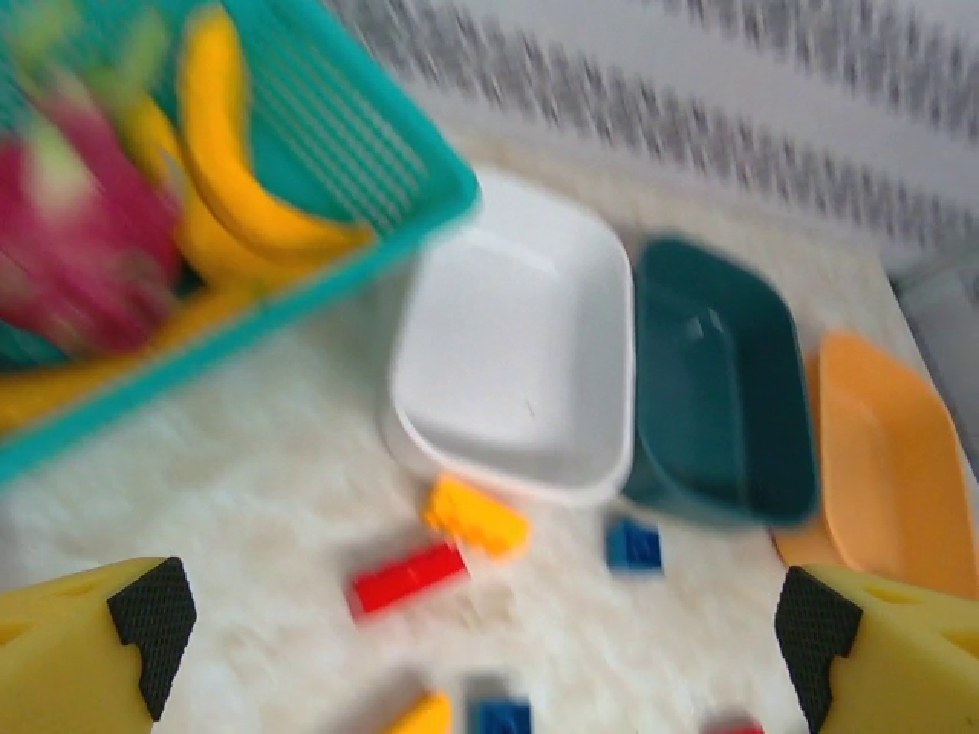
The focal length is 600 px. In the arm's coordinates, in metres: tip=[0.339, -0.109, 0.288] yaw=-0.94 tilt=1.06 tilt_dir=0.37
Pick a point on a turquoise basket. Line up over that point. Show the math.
Turquoise basket: at (344, 146)
Spot straight below the gripper: (258, 687)
Offset right in the image ≈ -0.013 m, after correcting for the viewing angle (in raw pixels, the point is right of the landing spot)
Offset up in the image ≈ 0.336 m
Image right, in the arm's axes = (cos(yaw), sin(yaw)) = (cos(-0.94), sin(-0.94)) = (0.590, -0.808)
Image up, in the arm's axes = (-sin(yaw), cos(yaw)) = (0.808, 0.590)
Move = offset right · image right + offset up · image up = -0.013 · (0.590, -0.808) + 0.336 · (0.808, 0.590) = (0.264, 0.209) m
Target = tip + move = (0.339, -0.109) + (0.264, 0.209) = (0.603, 0.100) m
Distance to move = √(0.264² + 0.209²) = 0.337 m
Already lined up (within 0.02 m)? 0.337 ≥ 0.02, so no
